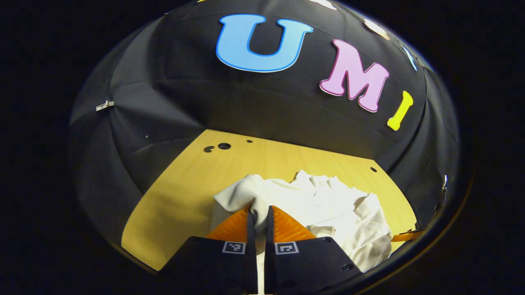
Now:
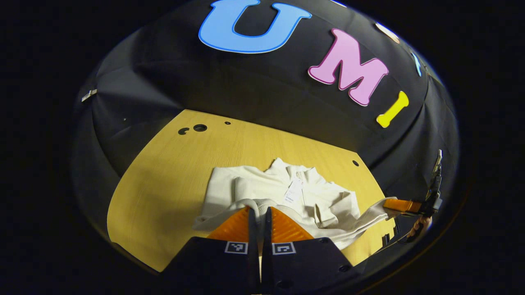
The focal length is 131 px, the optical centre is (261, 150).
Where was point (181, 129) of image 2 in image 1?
[206, 147]
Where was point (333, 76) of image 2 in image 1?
[342, 87]
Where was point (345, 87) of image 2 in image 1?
[355, 97]
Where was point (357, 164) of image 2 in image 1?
[375, 171]
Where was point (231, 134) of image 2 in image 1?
[255, 151]
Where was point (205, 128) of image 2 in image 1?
[229, 146]
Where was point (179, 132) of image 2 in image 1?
[204, 150]
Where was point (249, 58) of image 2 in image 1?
[265, 78]
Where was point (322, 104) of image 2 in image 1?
[336, 116]
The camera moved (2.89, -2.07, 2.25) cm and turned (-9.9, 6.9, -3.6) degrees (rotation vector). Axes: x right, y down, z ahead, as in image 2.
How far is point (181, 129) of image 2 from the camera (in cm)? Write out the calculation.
In image 1: (206, 147)
Lens distortion: too large to triangulate
Estimated depth ≈ 43.9 cm
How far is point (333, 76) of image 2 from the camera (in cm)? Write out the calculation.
In image 1: (342, 87)
Lens distortion: too large to triangulate
Estimated depth ≈ 34.6 cm
